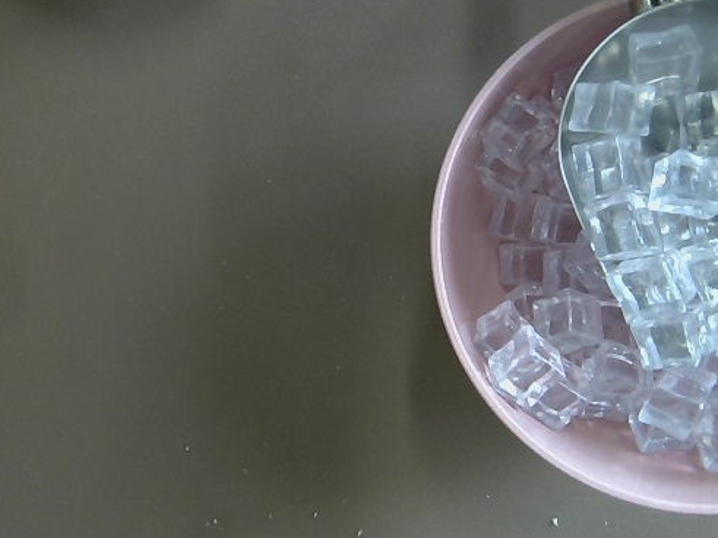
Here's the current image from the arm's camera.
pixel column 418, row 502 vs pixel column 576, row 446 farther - Pixel column 418, row 502.
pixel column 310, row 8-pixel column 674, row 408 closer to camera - Pixel column 674, row 408.
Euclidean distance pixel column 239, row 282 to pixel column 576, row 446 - 18.4 cm.
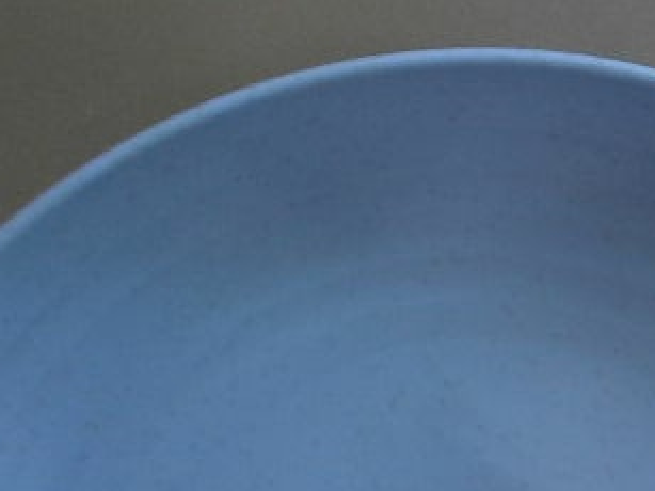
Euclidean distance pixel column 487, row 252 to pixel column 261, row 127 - 4.8 cm.
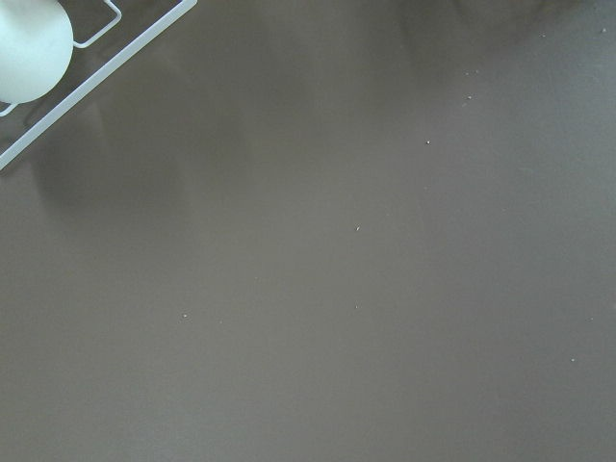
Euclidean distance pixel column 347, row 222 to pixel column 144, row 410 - 23.6 cm.
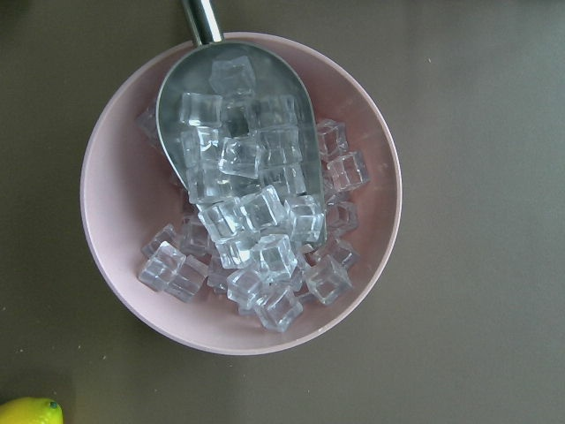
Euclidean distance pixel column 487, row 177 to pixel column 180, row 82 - 25.9 cm.
